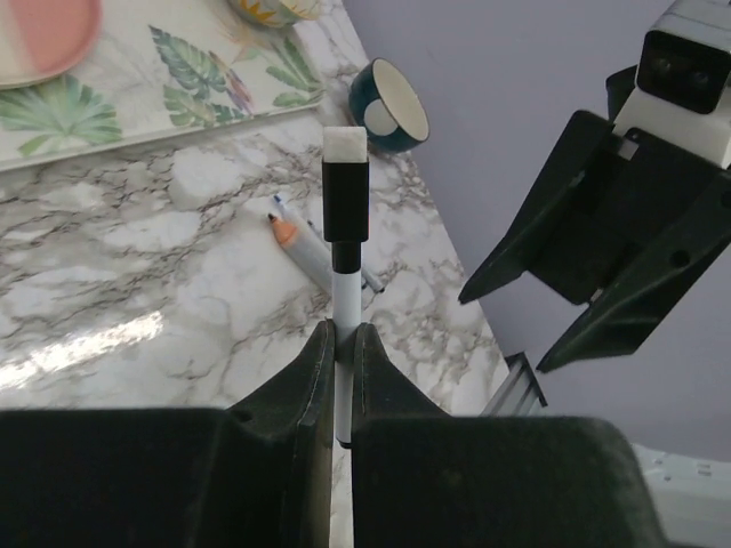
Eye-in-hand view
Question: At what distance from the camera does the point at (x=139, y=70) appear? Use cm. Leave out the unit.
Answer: 32.9

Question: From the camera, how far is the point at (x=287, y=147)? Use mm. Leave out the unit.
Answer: 443

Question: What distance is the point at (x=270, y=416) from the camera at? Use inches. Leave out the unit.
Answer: 3.0

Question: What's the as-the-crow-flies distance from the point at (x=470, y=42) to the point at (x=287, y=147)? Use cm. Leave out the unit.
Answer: 36.9

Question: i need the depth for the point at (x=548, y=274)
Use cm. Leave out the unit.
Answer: 27.5

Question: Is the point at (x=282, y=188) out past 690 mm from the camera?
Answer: no

